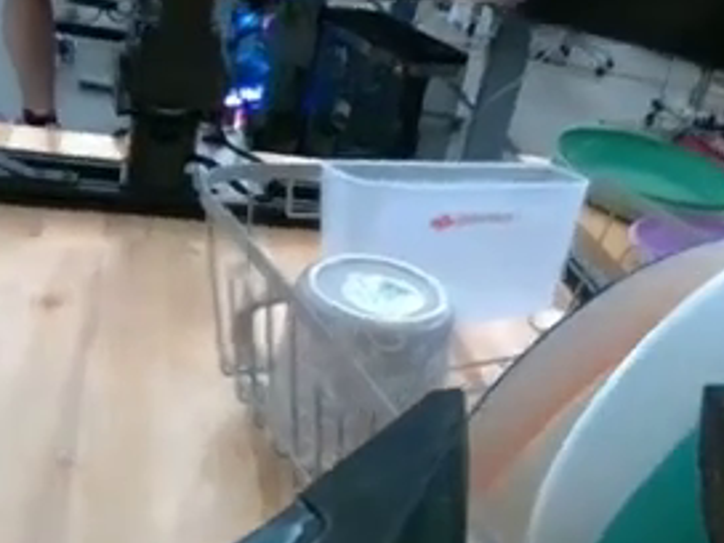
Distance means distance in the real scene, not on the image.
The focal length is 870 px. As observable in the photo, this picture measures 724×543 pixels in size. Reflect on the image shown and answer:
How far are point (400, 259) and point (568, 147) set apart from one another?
0.632m

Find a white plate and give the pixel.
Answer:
[637, 451]

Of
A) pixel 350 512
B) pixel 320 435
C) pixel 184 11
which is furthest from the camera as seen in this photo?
pixel 184 11

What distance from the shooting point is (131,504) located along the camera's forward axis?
471 mm

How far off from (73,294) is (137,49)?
19.0 cm

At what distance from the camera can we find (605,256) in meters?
0.885

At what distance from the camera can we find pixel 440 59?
2.648 meters

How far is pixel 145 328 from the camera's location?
62.4cm

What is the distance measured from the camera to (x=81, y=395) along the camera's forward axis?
21.52 inches

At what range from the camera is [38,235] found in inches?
28.29

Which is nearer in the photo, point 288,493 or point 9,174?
point 288,493

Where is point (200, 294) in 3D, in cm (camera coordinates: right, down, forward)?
(-11.7, 1.7, 67.8)

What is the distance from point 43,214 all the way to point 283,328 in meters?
0.389

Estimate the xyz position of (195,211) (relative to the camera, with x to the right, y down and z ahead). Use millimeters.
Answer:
(-140, -51, 789)

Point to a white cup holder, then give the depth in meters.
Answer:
(424,248), 0.542 meters

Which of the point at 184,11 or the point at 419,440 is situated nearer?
the point at 419,440

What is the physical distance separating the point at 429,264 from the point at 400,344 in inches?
4.43

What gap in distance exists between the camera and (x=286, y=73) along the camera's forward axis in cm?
281.8

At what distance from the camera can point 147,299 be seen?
0.658 meters
